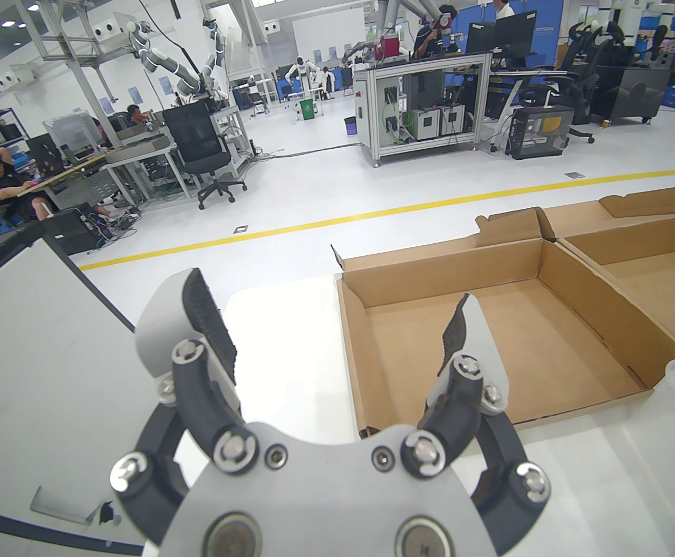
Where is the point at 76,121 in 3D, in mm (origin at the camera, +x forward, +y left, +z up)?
(2743, 3023, 1924)

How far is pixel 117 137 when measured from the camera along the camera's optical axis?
10.535 feet

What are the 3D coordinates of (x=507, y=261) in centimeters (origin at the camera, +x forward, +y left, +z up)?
(37.9, -27.4, 3.2)

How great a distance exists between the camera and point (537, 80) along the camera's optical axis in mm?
2595

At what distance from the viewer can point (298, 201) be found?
8.363ft

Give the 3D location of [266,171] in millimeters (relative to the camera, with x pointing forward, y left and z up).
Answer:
(3440, 850, 1516)

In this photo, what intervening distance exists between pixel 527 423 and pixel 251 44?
25.403ft

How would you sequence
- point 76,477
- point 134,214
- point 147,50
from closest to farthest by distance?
point 76,477
point 147,50
point 134,214

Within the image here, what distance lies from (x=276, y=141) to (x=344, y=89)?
117.83 inches

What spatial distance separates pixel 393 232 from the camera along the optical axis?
6.104 ft

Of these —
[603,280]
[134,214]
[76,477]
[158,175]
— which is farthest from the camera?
[158,175]

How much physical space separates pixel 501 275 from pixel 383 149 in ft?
9.358

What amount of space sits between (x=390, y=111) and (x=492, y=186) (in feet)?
4.529

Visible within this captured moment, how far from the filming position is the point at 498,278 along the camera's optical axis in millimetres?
389

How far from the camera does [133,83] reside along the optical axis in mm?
3484

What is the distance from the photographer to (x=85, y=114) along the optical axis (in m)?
2.900

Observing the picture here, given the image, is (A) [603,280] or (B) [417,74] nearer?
(A) [603,280]

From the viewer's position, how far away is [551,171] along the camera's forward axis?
2.148 meters

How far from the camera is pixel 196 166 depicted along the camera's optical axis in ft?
8.697

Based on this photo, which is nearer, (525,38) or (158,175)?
(525,38)

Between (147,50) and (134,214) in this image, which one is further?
(134,214)

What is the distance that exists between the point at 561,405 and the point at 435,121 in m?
3.171

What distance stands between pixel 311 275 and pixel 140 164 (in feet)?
10.915
